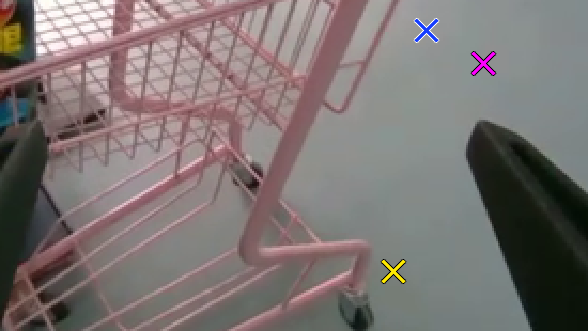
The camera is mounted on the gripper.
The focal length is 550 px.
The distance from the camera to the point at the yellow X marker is 1.22 m.
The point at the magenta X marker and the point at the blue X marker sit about 0.20 m from each other.
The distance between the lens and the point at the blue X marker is 1.81 m.
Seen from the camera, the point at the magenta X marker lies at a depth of 1.76 m.
